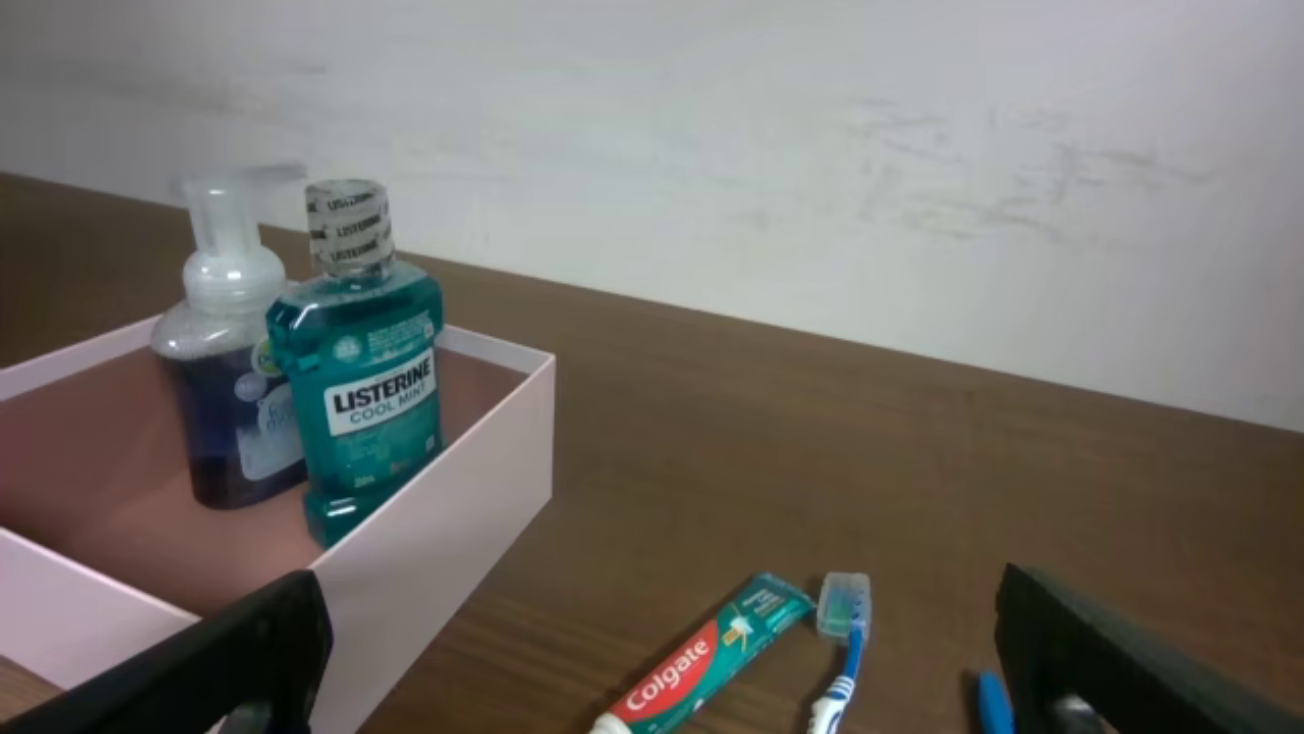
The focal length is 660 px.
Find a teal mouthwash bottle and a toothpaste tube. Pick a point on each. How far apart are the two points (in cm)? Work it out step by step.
Teal mouthwash bottle: pixel (355, 323), depth ≈ 27.6 cm
Toothpaste tube: pixel (771, 602), depth ≈ 31.1 cm
Gap across the image ≈ 22.2 cm
Depth gap = 31.1 - 27.6 = 3.5 cm
Straight-line distance = √(gap across the image² + depth gap²) = √(22.2² + 3.5²) = 22.5 cm
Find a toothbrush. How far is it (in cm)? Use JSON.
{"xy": [844, 594], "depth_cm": 31.7}
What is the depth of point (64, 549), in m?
0.32
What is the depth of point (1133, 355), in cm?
55.4
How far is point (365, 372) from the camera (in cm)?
28.6
